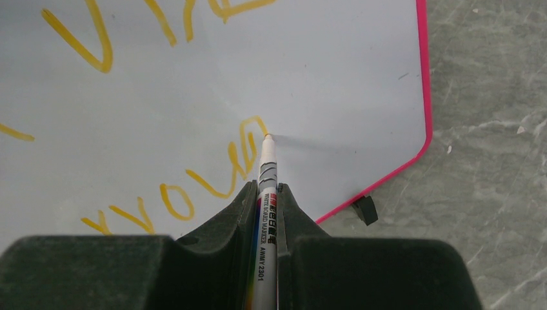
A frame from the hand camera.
**closer to camera: the spot at (329, 52) or the spot at (304, 192)? Reply in plain English.**
The spot at (329, 52) is in front.

**What's the distance from my viewpoint to the spot at (316, 66)? Roughly is fine. Reply in plain English.**
It's about 0.17 meters away.

**Looking at this photo, what's the depth of the spot at (177, 253)? Roughly is fine. Reply in plain English.**
I'd estimate 0.04 meters.

**For this image, is the camera closer to the spot at (341, 178) or not, when compared with the spot at (146, 96)? Yes or no?**
no

**Please report the distance between the lens and the spot at (246, 99). Roughly is fine. Reply in plain English.**
Depth: 0.17 meters.

**I'd like to know the distance between the spot at (316, 66) and the spot at (341, 178). Roughly is fine. Reply in plain English.**
Somewhere around 0.11 meters.

